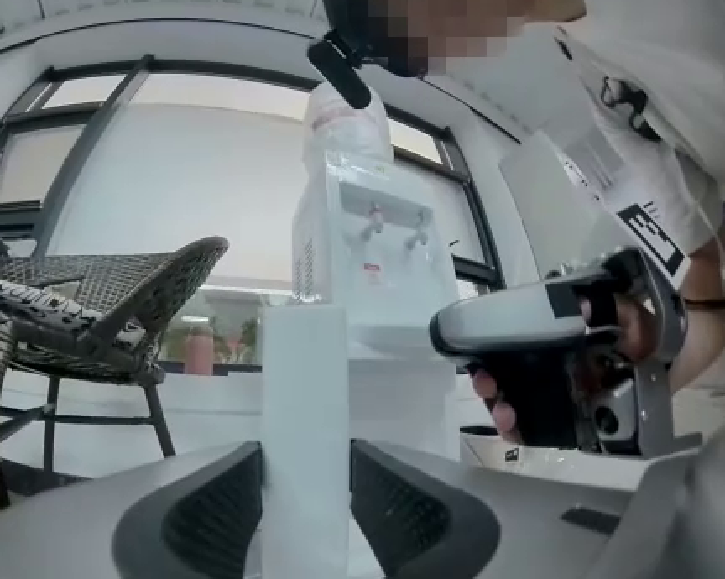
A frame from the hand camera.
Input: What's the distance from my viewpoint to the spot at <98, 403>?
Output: Measured from the camera, the spot at <98, 403> is 0.364 m away.
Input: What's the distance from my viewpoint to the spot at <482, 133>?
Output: Measured from the camera, the spot at <482, 133> is 2.007 m away.
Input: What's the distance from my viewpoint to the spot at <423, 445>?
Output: Measured from the camera, the spot at <423, 445> is 0.432 m away.
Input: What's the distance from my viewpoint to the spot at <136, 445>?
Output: Measured from the camera, the spot at <136, 445> is 0.393 m away.
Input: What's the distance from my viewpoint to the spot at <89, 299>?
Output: Measured from the camera, the spot at <89, 299> is 0.343 m away.
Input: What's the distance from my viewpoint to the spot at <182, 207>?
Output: Measured from the camera, the spot at <182, 207> is 0.976 m away.
